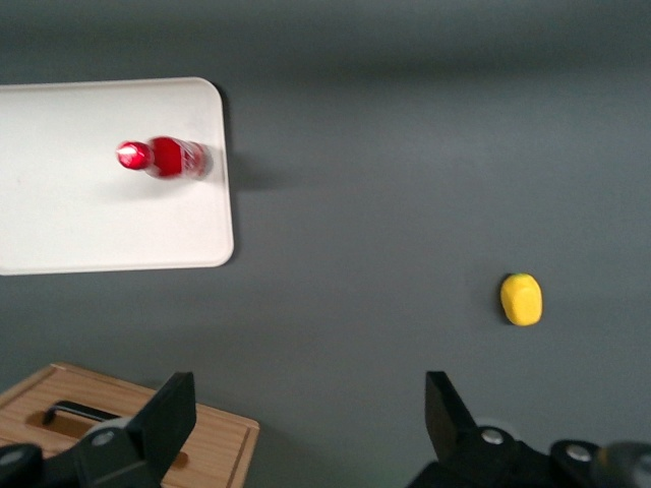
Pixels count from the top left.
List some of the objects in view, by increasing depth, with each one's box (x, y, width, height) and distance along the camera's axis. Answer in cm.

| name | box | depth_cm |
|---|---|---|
| red bottle | [116, 136, 92, 42] | 42.3 |
| wooden cutting board | [0, 363, 259, 125] | 53.6 |
| yellow lemon | [500, 273, 42, 53] | 55.7 |
| white tray | [0, 78, 233, 196] | 57.2 |

